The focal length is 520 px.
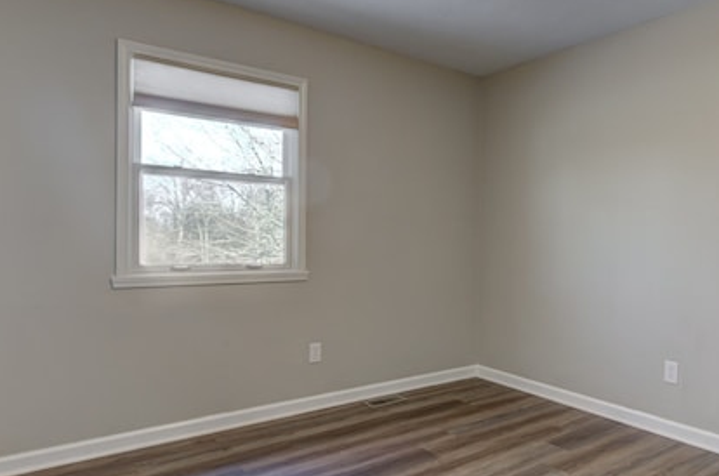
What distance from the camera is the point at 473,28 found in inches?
130

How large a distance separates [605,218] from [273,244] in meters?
2.19

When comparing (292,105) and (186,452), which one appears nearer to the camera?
(186,452)

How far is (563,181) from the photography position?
356 cm

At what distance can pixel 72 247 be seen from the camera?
285 centimetres

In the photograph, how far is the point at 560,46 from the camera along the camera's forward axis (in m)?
3.48

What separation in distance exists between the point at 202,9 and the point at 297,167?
3.39 ft

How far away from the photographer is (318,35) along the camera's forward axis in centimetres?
353

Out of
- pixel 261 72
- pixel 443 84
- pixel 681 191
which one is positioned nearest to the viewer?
pixel 681 191

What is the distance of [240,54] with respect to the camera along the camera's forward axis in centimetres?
327

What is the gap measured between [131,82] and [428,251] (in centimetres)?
224

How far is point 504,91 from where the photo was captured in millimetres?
4076

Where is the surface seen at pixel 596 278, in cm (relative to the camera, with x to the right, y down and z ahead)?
(161, 28, 330)

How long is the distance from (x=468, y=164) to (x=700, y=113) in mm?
1838

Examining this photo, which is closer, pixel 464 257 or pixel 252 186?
pixel 252 186

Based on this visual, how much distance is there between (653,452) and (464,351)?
180 cm

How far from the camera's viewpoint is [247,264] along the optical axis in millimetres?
3334

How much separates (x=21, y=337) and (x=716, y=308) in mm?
3601

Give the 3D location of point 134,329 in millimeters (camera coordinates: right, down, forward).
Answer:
(-1185, 494, 3001)

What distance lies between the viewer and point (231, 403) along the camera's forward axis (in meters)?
3.26

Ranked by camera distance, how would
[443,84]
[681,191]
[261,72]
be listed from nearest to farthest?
[681,191] → [261,72] → [443,84]

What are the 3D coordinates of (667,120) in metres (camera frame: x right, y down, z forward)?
(1.86, -0.71, 2.89)
